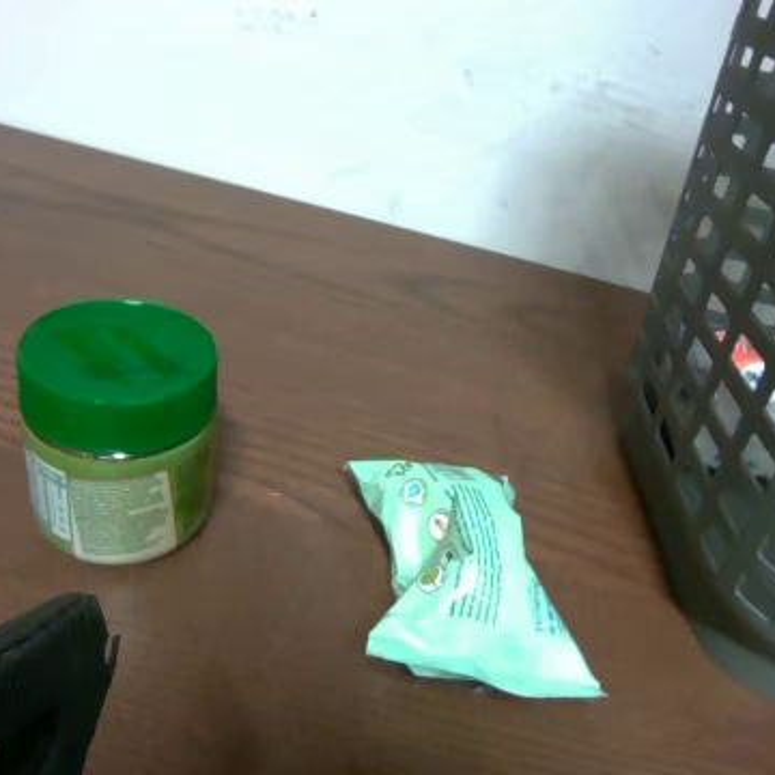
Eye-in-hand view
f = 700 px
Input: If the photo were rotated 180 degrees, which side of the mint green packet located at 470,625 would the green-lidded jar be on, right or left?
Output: Right
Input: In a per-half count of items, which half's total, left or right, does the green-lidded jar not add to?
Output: Right
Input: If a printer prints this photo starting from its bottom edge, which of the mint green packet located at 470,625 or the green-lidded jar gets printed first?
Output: The mint green packet
